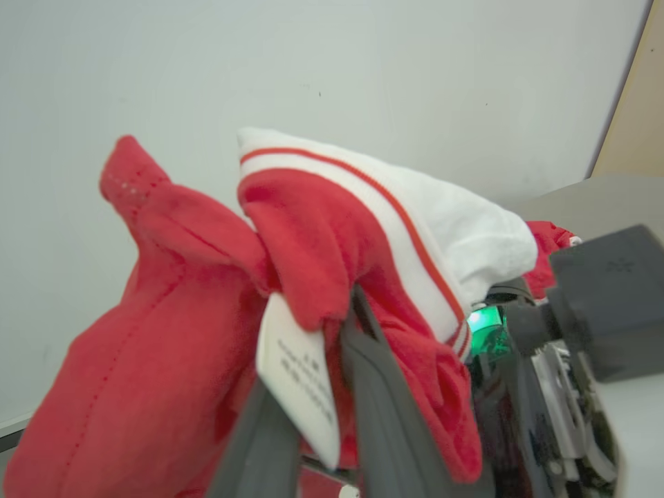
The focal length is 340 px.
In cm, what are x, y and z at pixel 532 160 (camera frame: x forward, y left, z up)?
(122.9, -72.0, 31.6)

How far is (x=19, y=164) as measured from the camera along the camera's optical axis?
1.536 feet

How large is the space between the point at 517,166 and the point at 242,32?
1.005 meters

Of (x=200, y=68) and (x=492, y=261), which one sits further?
(x=200, y=68)

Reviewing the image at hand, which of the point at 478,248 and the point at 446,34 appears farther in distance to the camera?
the point at 446,34

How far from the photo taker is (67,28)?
447 mm

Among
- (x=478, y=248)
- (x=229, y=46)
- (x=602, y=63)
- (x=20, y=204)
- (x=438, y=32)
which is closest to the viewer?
(x=478, y=248)

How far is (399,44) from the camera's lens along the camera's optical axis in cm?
75.5

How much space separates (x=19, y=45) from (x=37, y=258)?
313 millimetres

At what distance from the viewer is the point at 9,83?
1.415 ft

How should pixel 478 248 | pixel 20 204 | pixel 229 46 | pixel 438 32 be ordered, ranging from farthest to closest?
pixel 438 32 → pixel 229 46 → pixel 20 204 → pixel 478 248

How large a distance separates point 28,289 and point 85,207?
17.0 centimetres

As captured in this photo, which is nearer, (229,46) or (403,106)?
(229,46)

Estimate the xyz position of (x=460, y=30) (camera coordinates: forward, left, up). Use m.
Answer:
(0.830, -0.312, 0.528)

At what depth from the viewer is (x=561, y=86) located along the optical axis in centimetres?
115.1

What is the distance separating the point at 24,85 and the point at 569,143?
64.42 inches

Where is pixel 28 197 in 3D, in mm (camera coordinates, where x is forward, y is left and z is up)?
(488, 465, 80)

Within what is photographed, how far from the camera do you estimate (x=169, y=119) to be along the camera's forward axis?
56.1 cm

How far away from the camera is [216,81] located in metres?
0.581

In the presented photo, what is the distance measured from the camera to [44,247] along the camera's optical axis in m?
0.522

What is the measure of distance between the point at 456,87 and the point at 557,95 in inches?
20.64

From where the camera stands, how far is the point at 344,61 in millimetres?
700

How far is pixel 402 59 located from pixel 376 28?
0.316 feet
